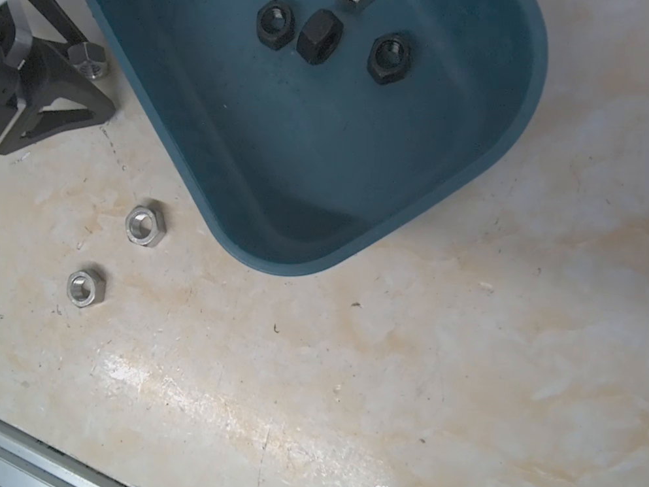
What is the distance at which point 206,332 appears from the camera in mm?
282

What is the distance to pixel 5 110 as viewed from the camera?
0.666 feet

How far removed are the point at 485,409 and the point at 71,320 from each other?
0.279 meters

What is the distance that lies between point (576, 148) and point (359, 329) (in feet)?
0.467

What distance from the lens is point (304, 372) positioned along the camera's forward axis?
27.4 centimetres

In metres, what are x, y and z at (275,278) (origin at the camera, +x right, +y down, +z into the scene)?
(-0.033, 0.022, 0.278)

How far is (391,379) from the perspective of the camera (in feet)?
0.884

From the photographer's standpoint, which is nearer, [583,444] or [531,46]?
[531,46]

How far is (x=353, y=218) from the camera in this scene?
0.273m

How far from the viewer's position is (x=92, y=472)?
0.286 meters

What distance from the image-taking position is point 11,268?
0.979 ft

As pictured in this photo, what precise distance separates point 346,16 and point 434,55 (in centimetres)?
5.6

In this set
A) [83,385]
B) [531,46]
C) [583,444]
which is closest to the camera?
[531,46]

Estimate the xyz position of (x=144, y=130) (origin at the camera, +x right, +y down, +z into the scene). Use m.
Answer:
(-0.124, -0.072, 0.292)

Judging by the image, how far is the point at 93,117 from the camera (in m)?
0.268

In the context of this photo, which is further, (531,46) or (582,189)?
(582,189)

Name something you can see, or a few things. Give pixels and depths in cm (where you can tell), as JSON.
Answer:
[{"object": "silver nut", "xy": [87, 60]}, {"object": "storage box", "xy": [299, 164], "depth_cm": 27.8}]

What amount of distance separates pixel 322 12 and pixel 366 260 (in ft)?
0.429
